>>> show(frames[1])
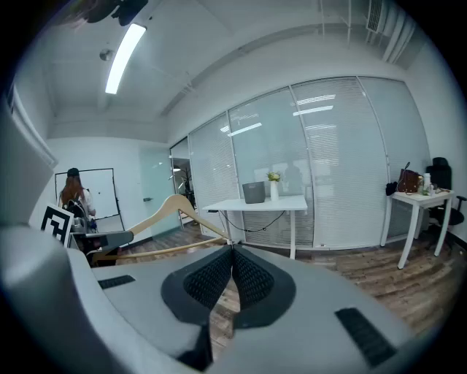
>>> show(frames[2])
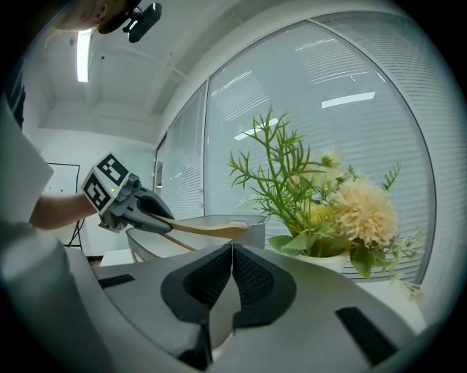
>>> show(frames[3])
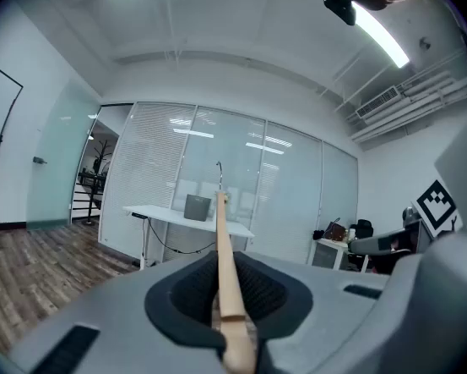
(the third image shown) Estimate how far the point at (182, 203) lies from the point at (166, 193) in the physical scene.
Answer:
26 cm
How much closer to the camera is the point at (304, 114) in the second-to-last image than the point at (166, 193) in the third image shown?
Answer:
121 cm
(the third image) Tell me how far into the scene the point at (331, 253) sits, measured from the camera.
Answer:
185 cm
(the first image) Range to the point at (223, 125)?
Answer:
186 cm
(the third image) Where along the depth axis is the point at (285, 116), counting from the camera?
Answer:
200 cm
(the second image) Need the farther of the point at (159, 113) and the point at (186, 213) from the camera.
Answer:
the point at (159, 113)
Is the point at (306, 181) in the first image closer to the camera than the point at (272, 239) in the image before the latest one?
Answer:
nope
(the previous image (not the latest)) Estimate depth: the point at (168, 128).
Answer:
161 cm
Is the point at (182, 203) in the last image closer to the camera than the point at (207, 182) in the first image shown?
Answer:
yep
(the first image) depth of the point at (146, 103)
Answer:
205 cm
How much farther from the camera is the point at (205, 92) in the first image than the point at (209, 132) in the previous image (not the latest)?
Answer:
125 cm
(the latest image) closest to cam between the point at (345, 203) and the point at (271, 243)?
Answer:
the point at (271, 243)
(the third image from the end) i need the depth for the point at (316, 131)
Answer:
115 cm
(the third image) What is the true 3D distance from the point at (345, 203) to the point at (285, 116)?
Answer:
196 cm
